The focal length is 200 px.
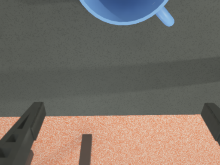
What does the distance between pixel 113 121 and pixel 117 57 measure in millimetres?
1501

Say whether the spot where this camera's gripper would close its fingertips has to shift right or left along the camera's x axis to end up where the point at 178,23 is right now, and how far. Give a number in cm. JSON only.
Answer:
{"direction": "right", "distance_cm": 8.9}

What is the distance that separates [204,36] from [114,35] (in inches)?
5.27

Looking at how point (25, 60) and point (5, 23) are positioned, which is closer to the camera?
point (5, 23)

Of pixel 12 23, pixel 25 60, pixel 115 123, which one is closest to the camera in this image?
pixel 12 23

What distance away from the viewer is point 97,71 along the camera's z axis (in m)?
0.327

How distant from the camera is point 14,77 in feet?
1.089

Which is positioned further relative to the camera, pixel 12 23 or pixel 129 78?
pixel 129 78

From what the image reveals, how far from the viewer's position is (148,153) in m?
2.083

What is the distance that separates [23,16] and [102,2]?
0.415 feet

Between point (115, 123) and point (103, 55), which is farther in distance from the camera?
point (115, 123)

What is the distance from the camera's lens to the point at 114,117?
173.0cm

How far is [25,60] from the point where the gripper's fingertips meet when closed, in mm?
244

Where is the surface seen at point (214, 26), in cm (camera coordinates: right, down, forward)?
(15.1, -8.1, 28.1)

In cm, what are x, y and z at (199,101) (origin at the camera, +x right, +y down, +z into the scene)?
(16.9, 3.5, 37.0)

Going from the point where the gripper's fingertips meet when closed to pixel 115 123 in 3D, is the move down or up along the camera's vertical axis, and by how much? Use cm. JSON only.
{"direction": "down", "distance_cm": 35.8}

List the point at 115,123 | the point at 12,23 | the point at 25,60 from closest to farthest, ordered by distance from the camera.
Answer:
the point at 12,23 → the point at 25,60 → the point at 115,123

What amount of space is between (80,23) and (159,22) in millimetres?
112

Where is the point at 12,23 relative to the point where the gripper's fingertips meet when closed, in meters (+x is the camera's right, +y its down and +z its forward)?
(-0.147, -0.100, 0.152)

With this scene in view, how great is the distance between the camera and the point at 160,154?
2.095m

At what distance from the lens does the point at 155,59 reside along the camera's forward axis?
0.314 meters

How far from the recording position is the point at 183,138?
192.7 centimetres

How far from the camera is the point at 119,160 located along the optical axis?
84.95 inches

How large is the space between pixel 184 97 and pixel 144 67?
4.08 inches

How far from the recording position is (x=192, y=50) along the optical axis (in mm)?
305

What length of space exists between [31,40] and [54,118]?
1.537 m

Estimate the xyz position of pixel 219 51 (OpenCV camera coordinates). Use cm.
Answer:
(17.2, -4.9, 30.6)
